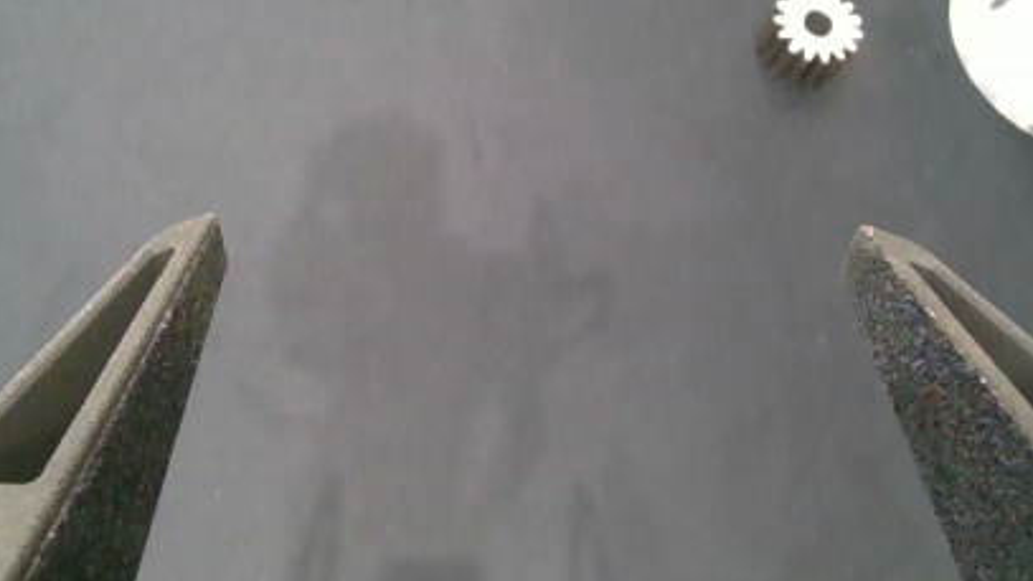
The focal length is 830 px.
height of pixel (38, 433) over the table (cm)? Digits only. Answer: 26.8
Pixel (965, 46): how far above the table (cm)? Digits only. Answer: 0.0
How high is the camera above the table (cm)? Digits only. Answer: 35.7
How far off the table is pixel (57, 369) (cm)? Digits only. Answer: 26.5
